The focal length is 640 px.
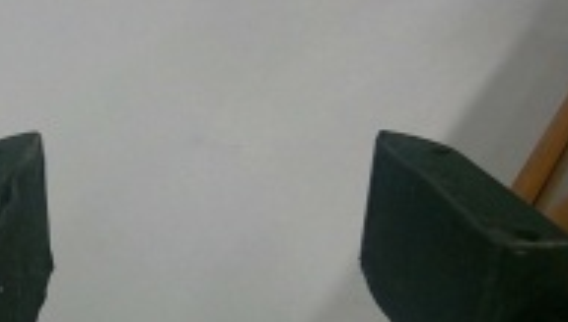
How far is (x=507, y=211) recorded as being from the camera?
0.09 metres

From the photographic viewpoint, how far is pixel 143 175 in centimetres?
19.1

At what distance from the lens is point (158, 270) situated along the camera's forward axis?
16.7 centimetres

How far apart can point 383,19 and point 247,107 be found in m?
0.09

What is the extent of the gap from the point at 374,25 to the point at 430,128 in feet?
0.20

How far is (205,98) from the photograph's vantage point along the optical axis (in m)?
0.22

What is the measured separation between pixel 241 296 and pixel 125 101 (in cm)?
8.4

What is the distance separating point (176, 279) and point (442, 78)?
0.456 feet

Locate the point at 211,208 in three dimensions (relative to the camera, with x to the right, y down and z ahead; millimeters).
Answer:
(-22, 14, 187)

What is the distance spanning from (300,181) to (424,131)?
5.4 cm

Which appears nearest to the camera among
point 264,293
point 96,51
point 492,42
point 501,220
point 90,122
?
point 501,220

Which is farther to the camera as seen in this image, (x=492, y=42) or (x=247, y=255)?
(x=492, y=42)

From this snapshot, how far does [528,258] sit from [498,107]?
0.588 ft

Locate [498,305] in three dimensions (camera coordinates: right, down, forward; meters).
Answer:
(0.025, 0.018, 0.082)

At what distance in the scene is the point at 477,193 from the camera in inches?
3.62

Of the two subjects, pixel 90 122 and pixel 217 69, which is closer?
pixel 90 122

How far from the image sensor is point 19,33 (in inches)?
8.98

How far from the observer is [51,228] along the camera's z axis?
16.9cm

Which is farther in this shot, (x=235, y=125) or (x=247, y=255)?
(x=235, y=125)

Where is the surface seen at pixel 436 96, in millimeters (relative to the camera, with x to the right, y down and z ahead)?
(53, -23, 249)

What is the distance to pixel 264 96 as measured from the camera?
22.9 cm

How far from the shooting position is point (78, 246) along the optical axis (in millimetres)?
167

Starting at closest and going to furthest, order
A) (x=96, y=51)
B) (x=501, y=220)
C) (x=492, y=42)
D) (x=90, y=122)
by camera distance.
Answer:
(x=501, y=220) → (x=90, y=122) → (x=96, y=51) → (x=492, y=42)
